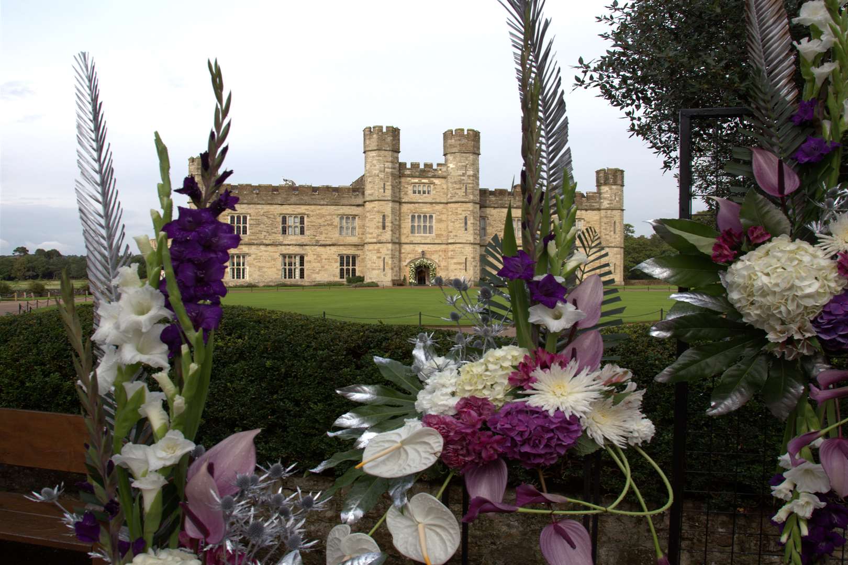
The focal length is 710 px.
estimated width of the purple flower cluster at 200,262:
0.11 metres.
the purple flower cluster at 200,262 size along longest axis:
0.35 metres.
